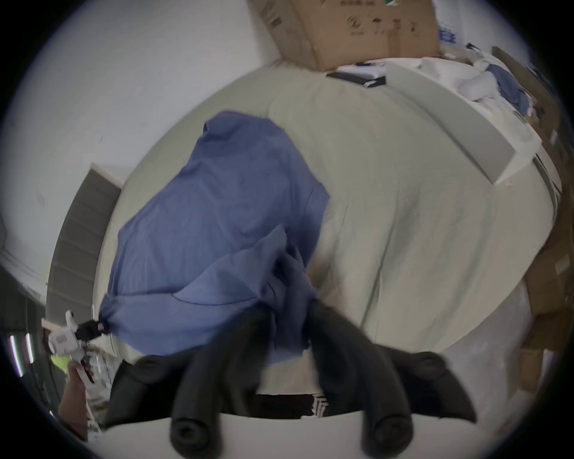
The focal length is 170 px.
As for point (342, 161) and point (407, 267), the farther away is point (342, 161).
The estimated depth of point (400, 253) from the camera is 124 millimeters.
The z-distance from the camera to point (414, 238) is 124 millimeters.
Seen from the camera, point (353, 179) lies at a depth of 172 millimeters.
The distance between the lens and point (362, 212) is 154 millimeters.
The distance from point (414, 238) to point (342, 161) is 119 millimeters.
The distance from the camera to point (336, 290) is 134 millimeters.
